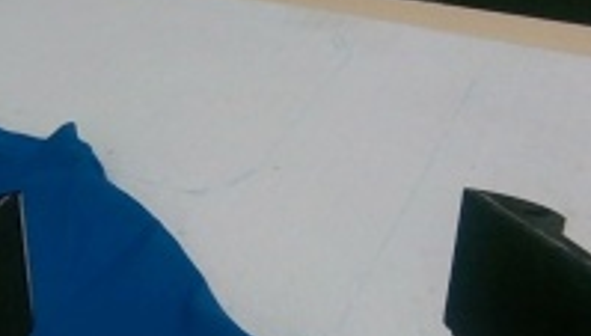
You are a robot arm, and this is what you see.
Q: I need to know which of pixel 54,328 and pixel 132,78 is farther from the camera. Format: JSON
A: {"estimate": "pixel 132,78"}
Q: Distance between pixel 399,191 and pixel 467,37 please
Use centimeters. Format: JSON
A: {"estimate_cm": 15.5}
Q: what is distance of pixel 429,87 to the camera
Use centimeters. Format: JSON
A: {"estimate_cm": 37.5}
